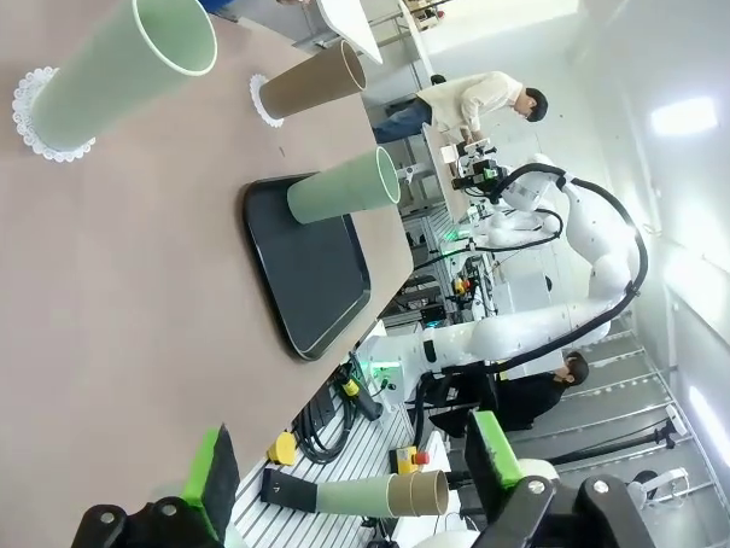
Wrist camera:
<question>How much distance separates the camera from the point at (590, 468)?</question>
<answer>122 inches</answer>
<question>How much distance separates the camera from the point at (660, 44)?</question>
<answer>95 inches</answer>
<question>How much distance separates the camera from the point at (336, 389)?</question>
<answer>38 inches</answer>
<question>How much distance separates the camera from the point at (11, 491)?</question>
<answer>8 inches</answer>
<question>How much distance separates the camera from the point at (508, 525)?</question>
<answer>3 inches</answer>
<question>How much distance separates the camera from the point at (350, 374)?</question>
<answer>38 inches</answer>
